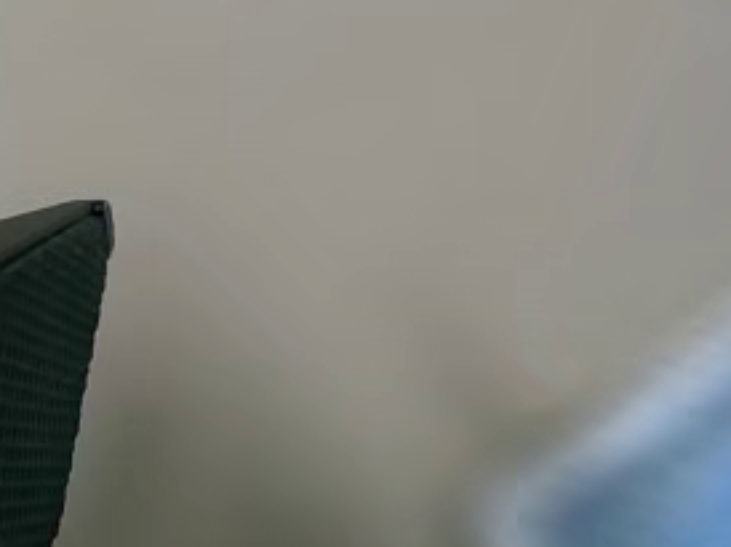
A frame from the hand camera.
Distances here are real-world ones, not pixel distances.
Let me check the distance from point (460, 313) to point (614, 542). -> 2.0 in
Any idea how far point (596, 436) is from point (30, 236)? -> 5.3 in
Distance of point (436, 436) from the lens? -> 7.4 in
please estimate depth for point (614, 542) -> 7.1 in
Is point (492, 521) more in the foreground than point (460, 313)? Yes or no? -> yes
